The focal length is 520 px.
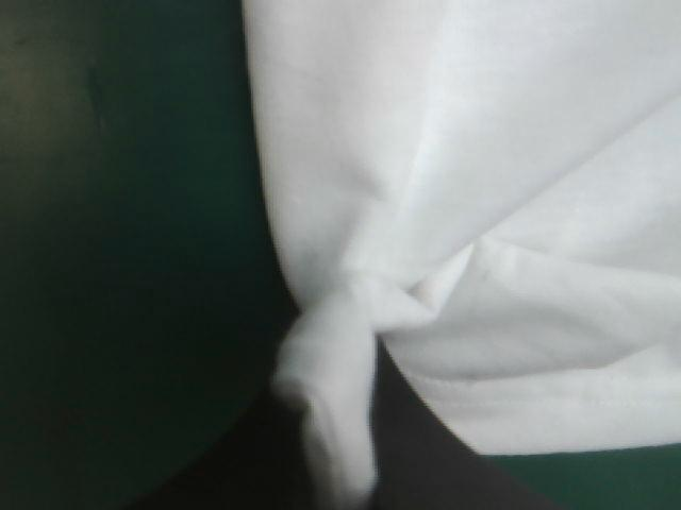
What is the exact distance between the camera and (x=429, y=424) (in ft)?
0.259

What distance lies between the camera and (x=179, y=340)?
0.390 ft

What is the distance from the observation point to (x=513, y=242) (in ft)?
0.404

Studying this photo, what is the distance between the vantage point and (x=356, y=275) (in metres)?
0.112

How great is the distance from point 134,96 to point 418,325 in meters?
0.075

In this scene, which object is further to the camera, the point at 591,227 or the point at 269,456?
the point at 591,227

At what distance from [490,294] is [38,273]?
0.097 m

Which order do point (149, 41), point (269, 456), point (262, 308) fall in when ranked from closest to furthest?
point (269, 456) < point (149, 41) < point (262, 308)

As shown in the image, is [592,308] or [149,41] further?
[592,308]

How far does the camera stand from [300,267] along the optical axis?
0.362ft

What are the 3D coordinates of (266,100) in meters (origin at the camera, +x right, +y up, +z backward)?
(-0.013, 0.024, -0.097)

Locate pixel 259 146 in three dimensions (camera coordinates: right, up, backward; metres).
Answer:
(-0.015, 0.016, -0.100)

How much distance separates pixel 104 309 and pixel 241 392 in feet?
0.123

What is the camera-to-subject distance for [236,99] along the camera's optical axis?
0.095 meters

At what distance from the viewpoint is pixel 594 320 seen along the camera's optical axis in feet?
0.422

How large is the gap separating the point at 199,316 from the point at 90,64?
0.182 ft

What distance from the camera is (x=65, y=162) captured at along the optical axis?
9.8cm

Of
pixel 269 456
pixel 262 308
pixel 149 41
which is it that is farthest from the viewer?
pixel 262 308

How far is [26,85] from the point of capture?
0.300ft

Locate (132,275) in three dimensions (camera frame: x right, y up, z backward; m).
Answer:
(-0.043, -0.010, -0.111)

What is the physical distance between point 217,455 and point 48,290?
6.1 centimetres

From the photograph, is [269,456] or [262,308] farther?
[262,308]

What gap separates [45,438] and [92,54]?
0.091 meters
